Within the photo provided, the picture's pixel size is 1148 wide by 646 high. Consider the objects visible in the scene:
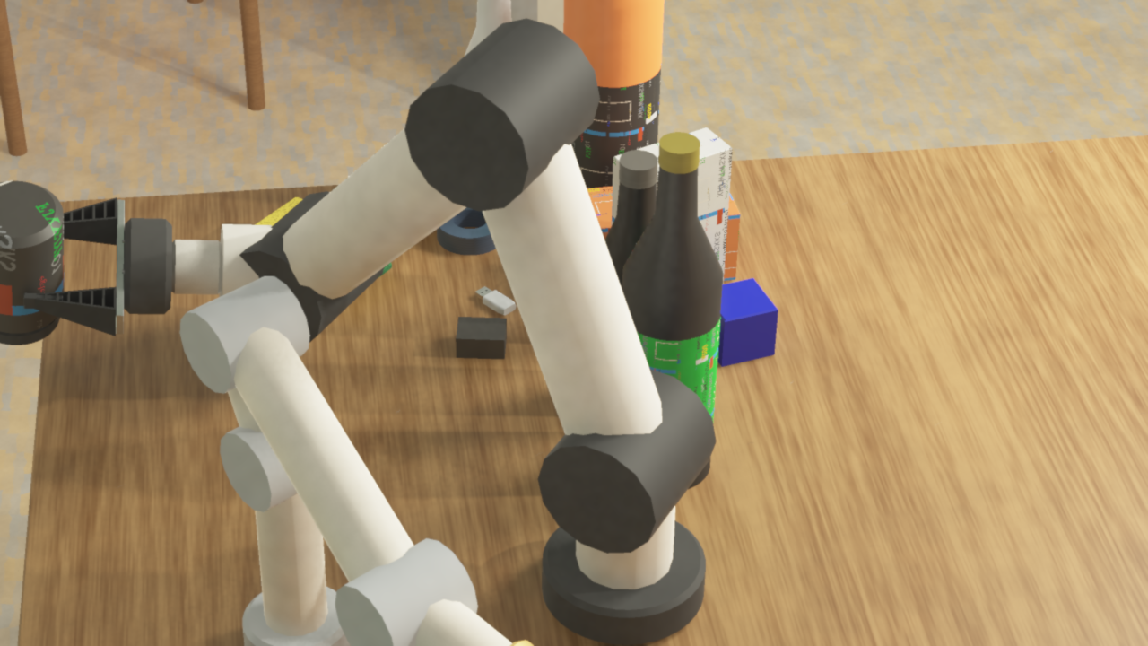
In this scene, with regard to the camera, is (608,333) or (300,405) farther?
(608,333)

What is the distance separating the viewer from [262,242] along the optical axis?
183.4 centimetres

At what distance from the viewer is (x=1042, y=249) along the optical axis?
2.077 meters

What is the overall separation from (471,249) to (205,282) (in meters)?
0.295

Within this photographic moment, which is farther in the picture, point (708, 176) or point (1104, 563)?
point (708, 176)

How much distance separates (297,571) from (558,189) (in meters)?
0.325

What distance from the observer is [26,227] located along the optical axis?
1774 millimetres

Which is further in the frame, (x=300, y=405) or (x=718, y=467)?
(x=718, y=467)

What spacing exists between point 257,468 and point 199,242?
1.296ft

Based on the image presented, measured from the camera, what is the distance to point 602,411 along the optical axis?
1568mm

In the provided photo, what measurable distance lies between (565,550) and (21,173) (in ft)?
6.536

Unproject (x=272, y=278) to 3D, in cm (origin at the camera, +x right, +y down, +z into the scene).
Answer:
(-20.1, -3.0, 151.3)

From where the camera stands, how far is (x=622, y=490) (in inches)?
61.88

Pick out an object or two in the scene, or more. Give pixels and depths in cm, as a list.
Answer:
- block (481, 337): 192.0 cm

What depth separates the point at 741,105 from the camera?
143.63 inches

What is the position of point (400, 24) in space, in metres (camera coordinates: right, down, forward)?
(-0.294, -0.505, 3.844)

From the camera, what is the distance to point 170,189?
3421 mm

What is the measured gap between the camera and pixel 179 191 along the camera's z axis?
3417mm
